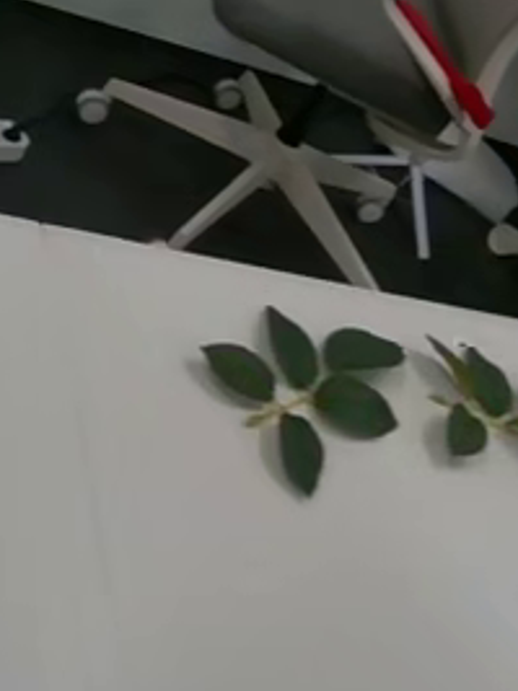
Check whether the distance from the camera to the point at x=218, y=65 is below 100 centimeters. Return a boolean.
False

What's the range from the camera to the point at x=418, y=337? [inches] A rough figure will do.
Depth: 26 inches.

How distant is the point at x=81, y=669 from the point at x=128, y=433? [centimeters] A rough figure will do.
About 12 centimeters, straight-line.

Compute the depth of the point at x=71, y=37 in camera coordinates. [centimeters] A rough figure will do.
Depth: 211 centimeters.

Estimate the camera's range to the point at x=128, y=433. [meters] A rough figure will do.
I'd estimate 0.48 meters.

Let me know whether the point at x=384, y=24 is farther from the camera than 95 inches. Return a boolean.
False

